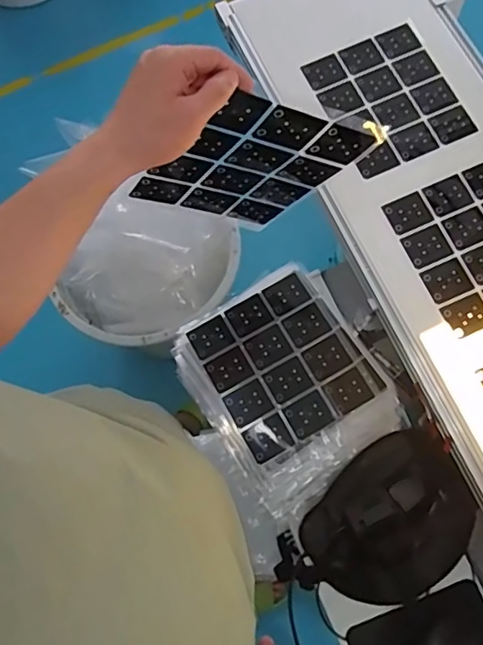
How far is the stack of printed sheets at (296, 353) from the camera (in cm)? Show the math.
Edges: (206, 415), (347, 322)
Actual size: about 27.1 cm
Size in pixels = sqrt((347 - 206)^2 + (415 - 322)^2) = 169 px
Focal length: about 550 px
Distance from the camera = focal length * actual size / size in pixels = 550 * 27.1 / 169 = 88.2 cm
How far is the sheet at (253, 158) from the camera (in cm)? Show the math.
Edges: (129, 195), (376, 140)
Actual size: about 30.6 cm
Size in pixels = sqrt((376 - 129)^2 + (195 - 140)^2) = 253 px
Distance from the camera = focal length * actual size / size in pixels = 550 * 30.6 / 253 = 66.5 cm
